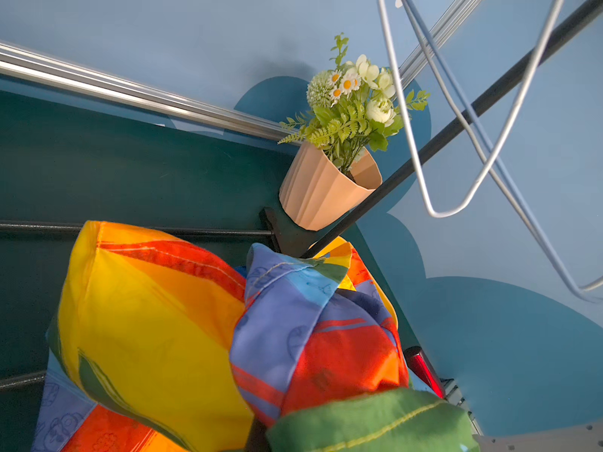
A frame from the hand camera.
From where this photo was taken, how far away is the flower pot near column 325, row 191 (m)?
0.534
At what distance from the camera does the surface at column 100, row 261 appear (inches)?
4.4
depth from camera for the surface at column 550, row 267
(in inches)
21.7
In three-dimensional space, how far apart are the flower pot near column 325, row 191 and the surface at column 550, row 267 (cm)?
46.9
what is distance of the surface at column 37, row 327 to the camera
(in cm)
25.5
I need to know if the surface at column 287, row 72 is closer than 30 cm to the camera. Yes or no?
No.
